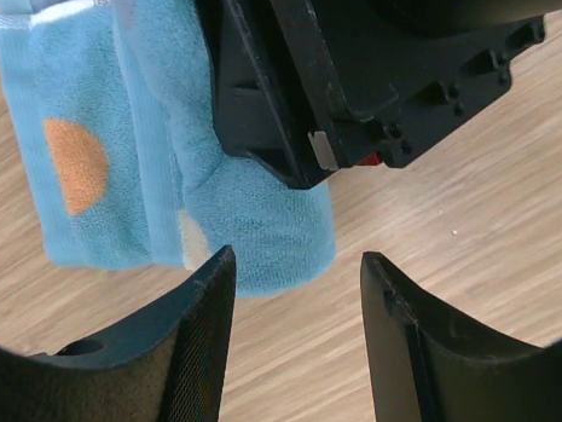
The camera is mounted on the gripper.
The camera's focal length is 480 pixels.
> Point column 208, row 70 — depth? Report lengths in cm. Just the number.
15.6
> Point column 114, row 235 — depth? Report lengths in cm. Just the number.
21.5
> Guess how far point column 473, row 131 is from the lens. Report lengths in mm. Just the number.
206
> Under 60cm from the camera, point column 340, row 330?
Yes
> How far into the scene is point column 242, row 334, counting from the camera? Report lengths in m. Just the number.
0.245
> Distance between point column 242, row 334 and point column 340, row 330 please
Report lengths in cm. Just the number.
5.0
